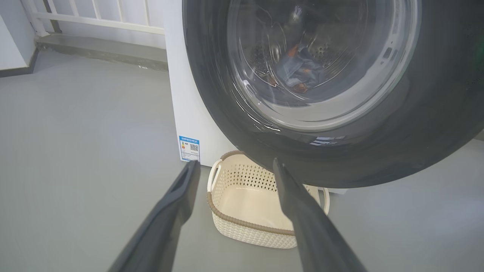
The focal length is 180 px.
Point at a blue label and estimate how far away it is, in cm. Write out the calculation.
Pixel: (189, 148)
Opposite edges: (179, 148), (199, 148)
Size in pixels = 199 − 179 = 20 px
True size ≈ 6.7 cm
Depth = focal length × true size / size in pixels = 180 × 6.7 / 20 = 60.3 cm
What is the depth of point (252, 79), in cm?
44.4
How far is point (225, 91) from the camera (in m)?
0.417
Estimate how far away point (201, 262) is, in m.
0.415
